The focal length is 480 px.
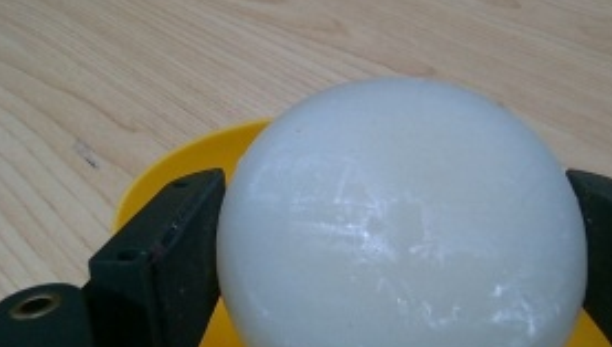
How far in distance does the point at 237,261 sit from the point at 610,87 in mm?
183

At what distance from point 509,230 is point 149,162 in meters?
0.156

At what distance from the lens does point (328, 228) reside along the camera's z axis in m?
0.078

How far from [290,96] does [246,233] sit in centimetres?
13.2

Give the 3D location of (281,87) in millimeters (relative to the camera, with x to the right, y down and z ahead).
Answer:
(-10, -37, 210)

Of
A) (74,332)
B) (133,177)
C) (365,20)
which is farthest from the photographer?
(365,20)

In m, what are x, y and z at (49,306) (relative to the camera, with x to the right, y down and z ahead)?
(-0.034, 0.018, 0.067)

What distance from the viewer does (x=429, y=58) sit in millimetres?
209

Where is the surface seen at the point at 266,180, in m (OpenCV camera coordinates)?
(-0.007, 0.001, 0.084)

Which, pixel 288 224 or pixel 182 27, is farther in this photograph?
pixel 182 27

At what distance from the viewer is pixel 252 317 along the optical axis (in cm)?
7.8

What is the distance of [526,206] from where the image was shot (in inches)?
3.04

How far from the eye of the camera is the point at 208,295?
0.286 feet

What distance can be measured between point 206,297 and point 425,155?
1.79 inches

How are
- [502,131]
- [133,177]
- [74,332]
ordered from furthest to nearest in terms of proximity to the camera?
[133,177] > [502,131] > [74,332]

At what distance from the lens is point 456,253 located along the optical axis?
0.073m

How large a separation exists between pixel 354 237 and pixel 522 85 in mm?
153

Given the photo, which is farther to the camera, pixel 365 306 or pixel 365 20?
pixel 365 20

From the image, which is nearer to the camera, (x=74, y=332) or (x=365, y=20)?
(x=74, y=332)

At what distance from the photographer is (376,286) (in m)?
0.073

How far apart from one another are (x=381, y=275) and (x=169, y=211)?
0.037 metres

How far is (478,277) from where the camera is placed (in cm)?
7.2

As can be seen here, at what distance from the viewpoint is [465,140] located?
8.3 cm
